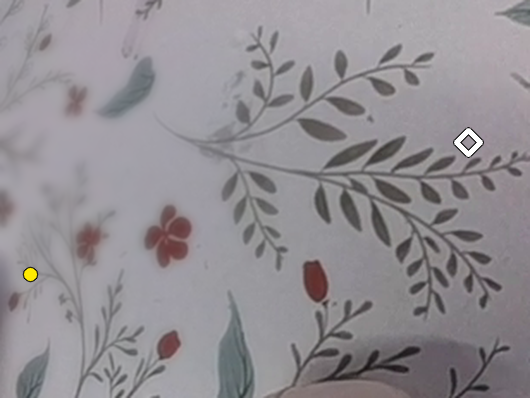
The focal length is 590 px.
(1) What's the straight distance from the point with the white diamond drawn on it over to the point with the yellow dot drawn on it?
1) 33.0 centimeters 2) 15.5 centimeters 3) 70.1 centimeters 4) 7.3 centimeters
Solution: 2
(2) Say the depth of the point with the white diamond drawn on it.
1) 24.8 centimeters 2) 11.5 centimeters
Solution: 2
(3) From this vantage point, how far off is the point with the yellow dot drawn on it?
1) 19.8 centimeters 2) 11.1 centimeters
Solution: 1
